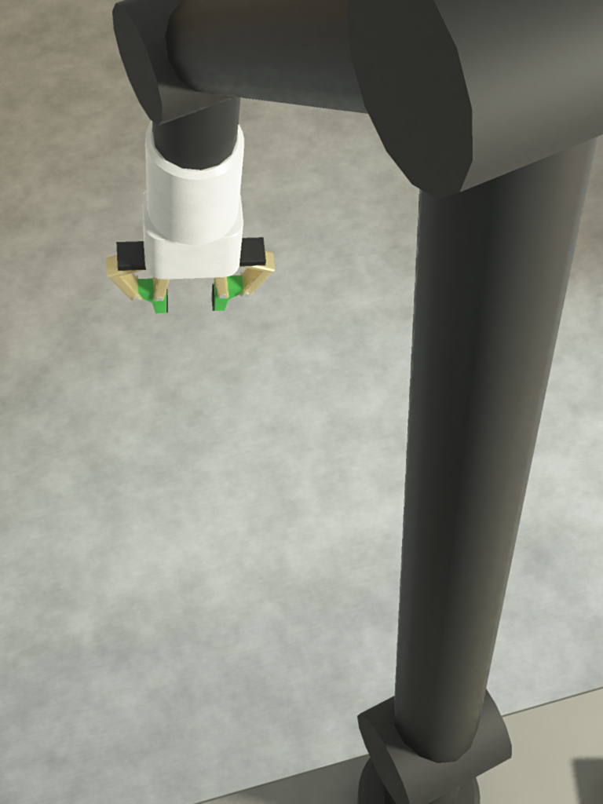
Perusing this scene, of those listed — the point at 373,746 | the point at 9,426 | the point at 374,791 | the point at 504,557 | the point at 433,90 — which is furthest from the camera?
the point at 9,426

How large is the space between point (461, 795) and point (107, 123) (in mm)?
1753

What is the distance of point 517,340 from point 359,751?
4.314ft

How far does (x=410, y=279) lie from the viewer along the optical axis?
79.55 inches

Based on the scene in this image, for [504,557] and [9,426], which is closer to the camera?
[504,557]

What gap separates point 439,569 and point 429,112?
229 mm

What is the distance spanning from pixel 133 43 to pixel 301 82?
201 millimetres

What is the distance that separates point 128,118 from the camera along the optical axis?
225.1cm

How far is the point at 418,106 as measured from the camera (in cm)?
28.0

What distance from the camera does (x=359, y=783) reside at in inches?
29.83

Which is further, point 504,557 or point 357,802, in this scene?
point 357,802

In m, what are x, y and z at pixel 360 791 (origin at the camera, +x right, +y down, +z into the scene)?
(0.038, 0.250, 0.754)

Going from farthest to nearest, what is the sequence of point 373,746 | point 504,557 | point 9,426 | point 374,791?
point 9,426
point 374,791
point 373,746
point 504,557

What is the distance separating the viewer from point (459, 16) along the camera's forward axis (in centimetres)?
25.3

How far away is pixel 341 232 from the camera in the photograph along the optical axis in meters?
2.083

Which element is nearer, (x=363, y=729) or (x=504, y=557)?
(x=504, y=557)

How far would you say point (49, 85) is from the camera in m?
2.307

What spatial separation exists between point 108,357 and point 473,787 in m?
1.300

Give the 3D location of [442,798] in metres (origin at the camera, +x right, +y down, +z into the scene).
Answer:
(0.082, 0.230, 0.683)

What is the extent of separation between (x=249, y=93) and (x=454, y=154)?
0.209 m

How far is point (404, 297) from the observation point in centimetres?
199.9

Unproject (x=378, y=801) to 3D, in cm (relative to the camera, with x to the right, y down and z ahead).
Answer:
(4.9, 25.5, 74.8)

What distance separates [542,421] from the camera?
6.088 ft
